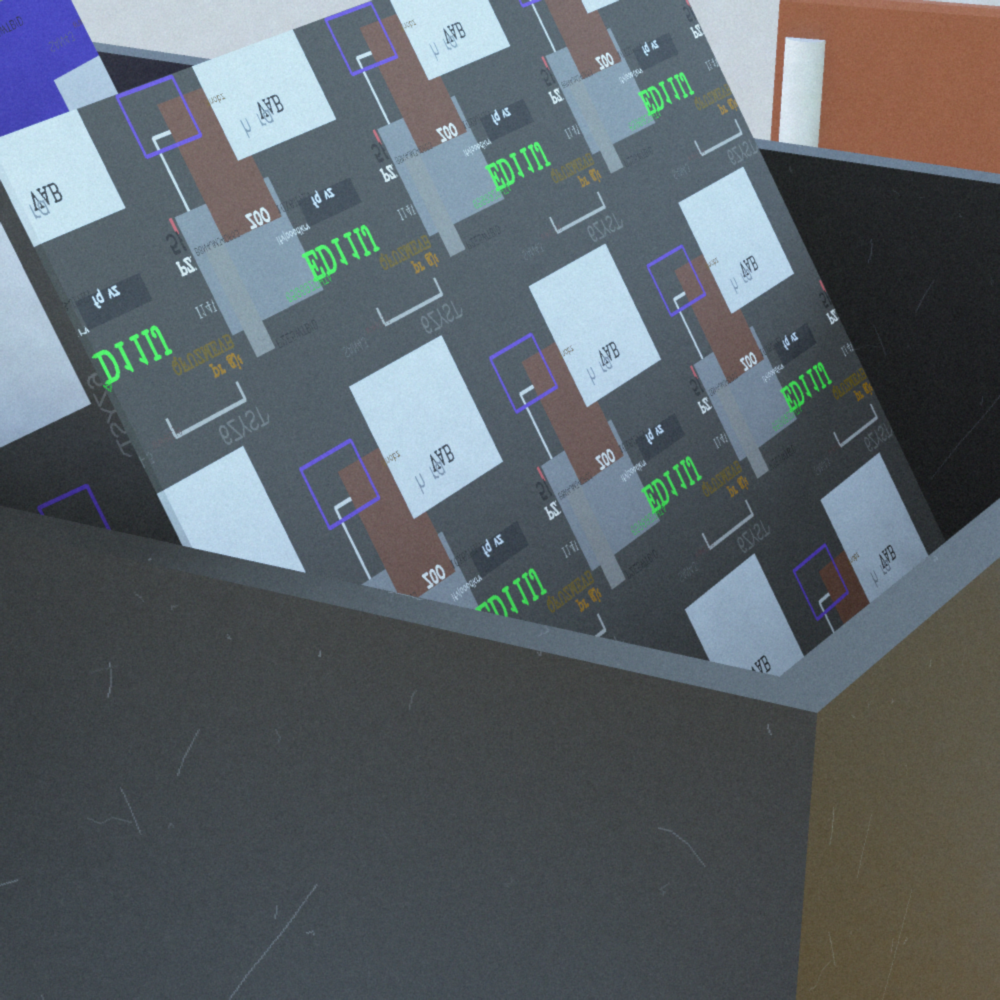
> Tell me how far it is between the spot at <115, 543> and the spot at <948, 498>.
A) 296mm B) 141mm
A) 296mm
> Tell me how far it is between the spot at <247, 804> and the spot at <924, 7>.
A) 3103mm B) 8211mm C) 1907mm D) 5047mm
C) 1907mm
> Tell me how far it is between the spot at <392, 14> and the spot at <286, 377>.
A) 90mm B) 153mm C) 52mm
A) 90mm
> The spot at <407, 198> is how far from the camera?
A) 839mm B) 1248mm C) 380mm D) 564mm
D) 564mm
> what is distance of the spot at <392, 14> to the camera
A) 877mm B) 580mm C) 384mm
B) 580mm
